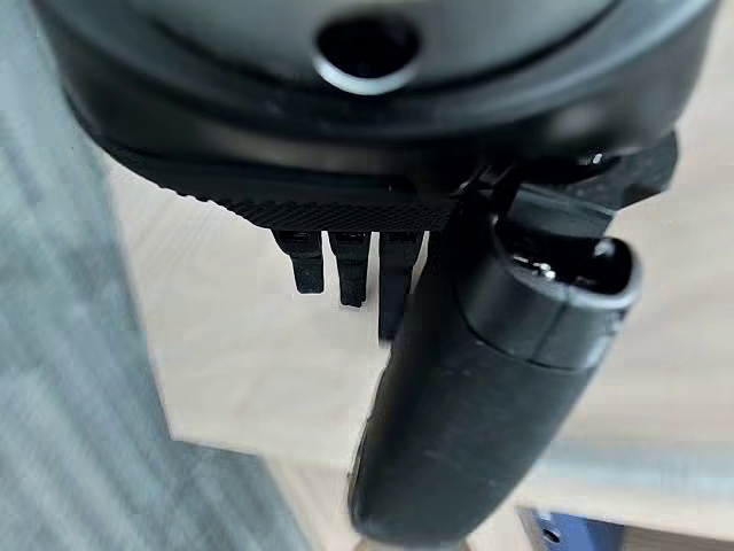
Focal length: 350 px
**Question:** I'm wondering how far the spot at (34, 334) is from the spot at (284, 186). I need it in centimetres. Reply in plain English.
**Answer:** The actual distance between the spot at (284, 186) and the spot at (34, 334) is close to 64.3 centimetres.

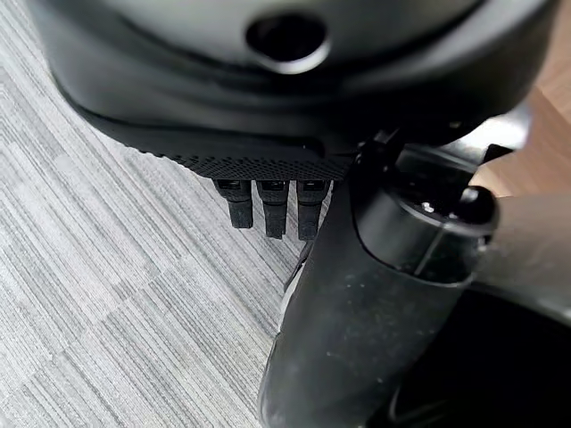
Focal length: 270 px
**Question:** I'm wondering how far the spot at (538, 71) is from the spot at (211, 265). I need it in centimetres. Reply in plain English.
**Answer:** The actual distance between the spot at (211, 265) and the spot at (538, 71) is close to 58.1 centimetres.

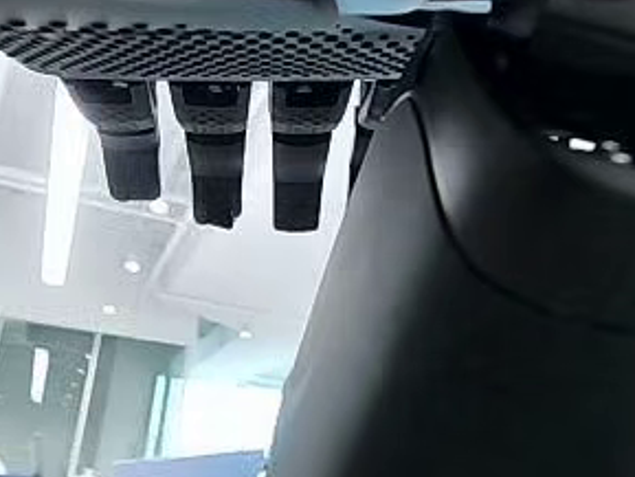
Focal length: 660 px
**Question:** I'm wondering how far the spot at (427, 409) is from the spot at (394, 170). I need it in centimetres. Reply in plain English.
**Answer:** The actual distance between the spot at (394, 170) and the spot at (427, 409) is close to 2.2 centimetres.

